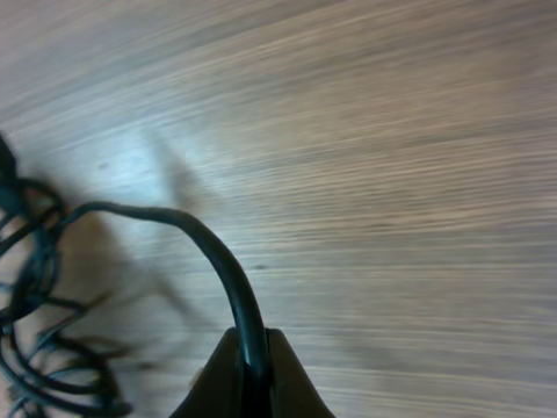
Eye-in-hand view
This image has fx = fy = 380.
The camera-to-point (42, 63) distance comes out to three hundred thirty millimetres.
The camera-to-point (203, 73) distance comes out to two hundred seventy-six millimetres.
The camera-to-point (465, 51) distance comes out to two hundred twenty-one millimetres.
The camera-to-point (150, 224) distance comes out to two hundred ninety millimetres.
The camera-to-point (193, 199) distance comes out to two hundred seventy-eight millimetres.
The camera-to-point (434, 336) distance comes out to two hundred twenty-five millimetres.
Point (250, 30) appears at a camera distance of two hundred sixty-four millimetres.
